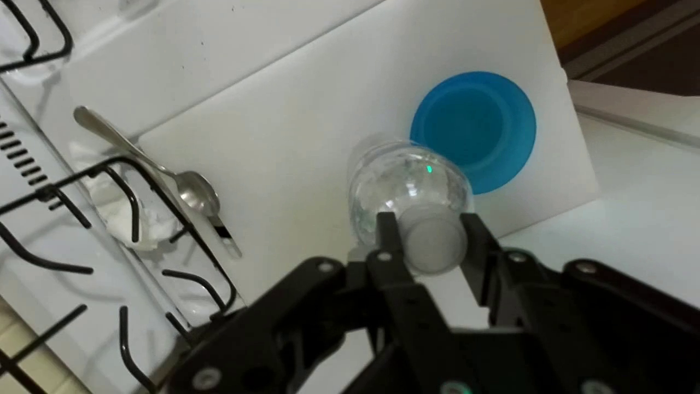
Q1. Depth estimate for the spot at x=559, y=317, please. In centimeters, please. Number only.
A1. 9.2

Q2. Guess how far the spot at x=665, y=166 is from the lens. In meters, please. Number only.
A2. 0.453

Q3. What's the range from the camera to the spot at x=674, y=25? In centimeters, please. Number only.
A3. 125.1

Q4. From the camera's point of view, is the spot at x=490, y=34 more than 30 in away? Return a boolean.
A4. false

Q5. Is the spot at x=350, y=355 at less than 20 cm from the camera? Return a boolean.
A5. false

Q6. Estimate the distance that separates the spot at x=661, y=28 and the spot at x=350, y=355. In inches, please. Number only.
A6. 56.6

